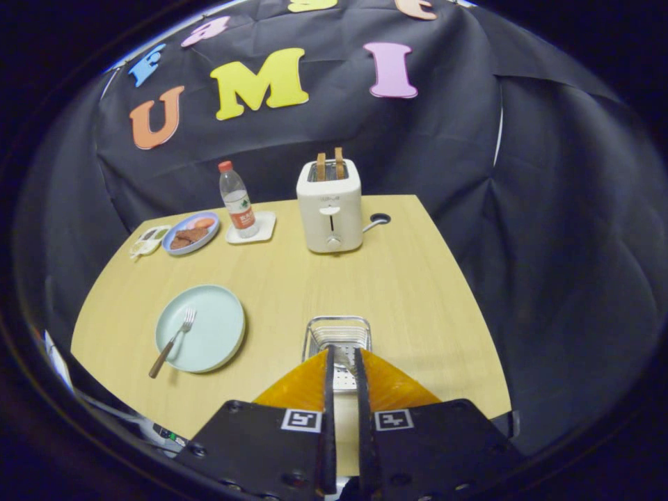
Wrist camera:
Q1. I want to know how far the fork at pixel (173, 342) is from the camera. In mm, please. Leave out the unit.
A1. 298

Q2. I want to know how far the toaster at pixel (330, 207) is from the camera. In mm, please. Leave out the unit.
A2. 402

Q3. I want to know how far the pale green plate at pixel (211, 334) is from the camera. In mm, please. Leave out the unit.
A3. 332

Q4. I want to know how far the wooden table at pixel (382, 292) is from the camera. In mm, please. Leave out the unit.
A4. 391

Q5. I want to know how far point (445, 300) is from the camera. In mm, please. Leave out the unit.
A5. 356

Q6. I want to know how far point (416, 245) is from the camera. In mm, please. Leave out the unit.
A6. 483

